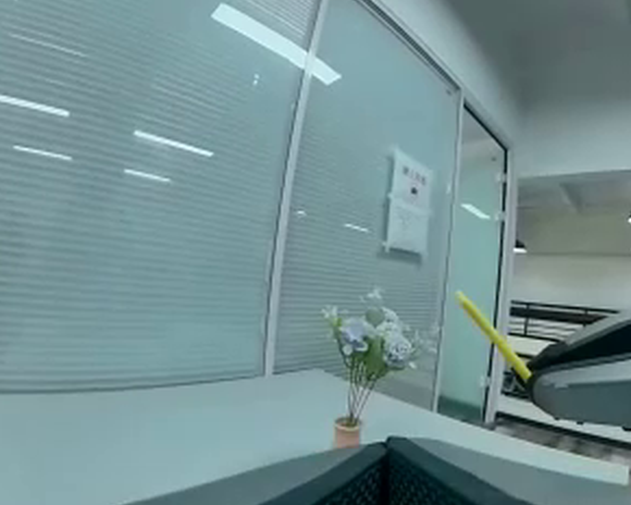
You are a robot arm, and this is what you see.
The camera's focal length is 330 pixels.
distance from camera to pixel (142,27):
831 mm
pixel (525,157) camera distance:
2394 mm
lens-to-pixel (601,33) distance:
1932 mm
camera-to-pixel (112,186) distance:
823 mm
